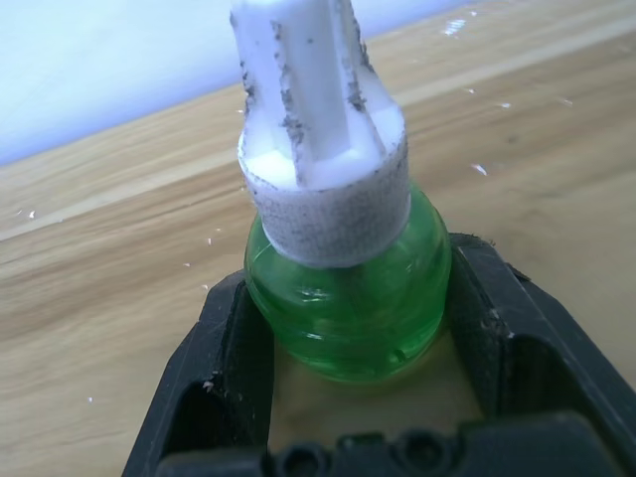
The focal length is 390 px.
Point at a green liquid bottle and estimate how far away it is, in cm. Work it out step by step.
Pixel: (359, 322)
Opposite edges: (260, 310), (448, 271)
Size in pixels = √((448 − 260)² + (310 − 271)²) = 192 px
Physical size ≈ 3.7 cm
Depth = focal length × physical size ÷ size in pixels = 390 × 3.7 ÷ 192 = 7.5 cm
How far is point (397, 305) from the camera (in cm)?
7.1
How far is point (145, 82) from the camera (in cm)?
21.9
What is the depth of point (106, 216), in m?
0.163
